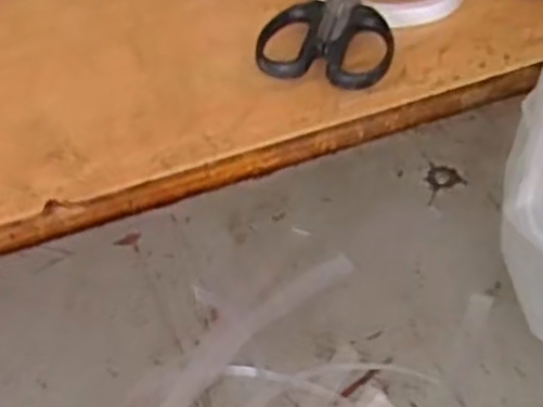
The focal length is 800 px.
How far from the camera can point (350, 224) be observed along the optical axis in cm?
37.7

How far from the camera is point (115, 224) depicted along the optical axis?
391 mm

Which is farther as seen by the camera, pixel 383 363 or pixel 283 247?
pixel 283 247

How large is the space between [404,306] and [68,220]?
0.544ft

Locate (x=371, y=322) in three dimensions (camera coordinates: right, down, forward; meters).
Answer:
(0.042, 0.050, 0.337)

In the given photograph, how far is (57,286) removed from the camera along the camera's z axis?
364 millimetres

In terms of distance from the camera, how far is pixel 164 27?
0.481m

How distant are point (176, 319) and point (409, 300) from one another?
0.101 m

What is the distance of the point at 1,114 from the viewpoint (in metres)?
0.431

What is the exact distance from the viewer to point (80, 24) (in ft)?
1.605

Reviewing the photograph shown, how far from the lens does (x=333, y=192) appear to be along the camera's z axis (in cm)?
39.3

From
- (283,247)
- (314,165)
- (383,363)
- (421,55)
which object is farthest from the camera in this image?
(421,55)

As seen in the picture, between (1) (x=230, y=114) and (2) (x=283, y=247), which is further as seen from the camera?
(1) (x=230, y=114)

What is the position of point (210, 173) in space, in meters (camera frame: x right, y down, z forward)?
(-0.030, -0.015, 0.403)

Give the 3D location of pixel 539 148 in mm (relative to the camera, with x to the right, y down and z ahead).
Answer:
(99, -20, 291)

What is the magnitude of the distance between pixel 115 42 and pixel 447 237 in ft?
0.754

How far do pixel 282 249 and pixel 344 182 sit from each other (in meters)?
0.053

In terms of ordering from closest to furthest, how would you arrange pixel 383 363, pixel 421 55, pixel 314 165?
1. pixel 383 363
2. pixel 314 165
3. pixel 421 55

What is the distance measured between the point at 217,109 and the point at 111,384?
16.3 cm

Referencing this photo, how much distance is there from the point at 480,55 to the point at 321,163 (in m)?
0.119

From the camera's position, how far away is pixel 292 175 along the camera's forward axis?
40.5 cm

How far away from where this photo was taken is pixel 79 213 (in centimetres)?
39.0

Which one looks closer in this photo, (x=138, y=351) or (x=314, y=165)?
(x=138, y=351)
